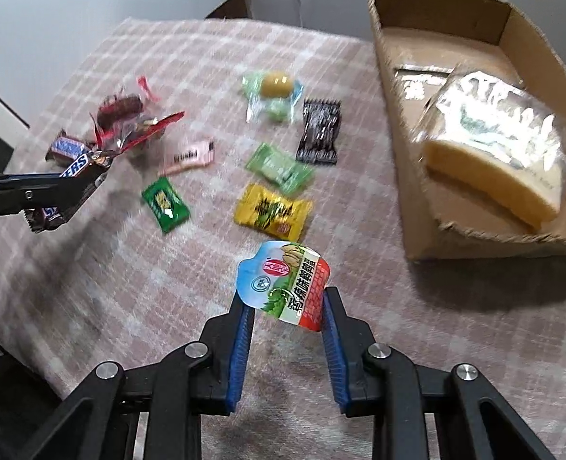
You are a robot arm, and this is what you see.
In terms of distance to the camera, between the jelly cup @ x=284, y=284 and the spot at pixel x=427, y=302 the larger belongs to the spot at pixel x=427, y=302.
As far as I can tell, the spot at pixel x=202, y=221 is 0.198 m from the camera.
Looking through the camera, the desk @ x=450, y=348 is about 0.145 m away.
The estimated distance from the jelly cup @ x=284, y=284 to the spot at pixel x=427, y=302 is 0.100 m.
Looking at the spot at pixel x=425, y=293 and the spot at pixel x=164, y=424, what sits nearer the lens is the spot at pixel x=164, y=424.
As the crow flies, the desk @ x=450, y=348 to the spot at pixel x=425, y=293 is 0.039 m.
The depth of the spot at pixel x=266, y=388 is 0.154 m.
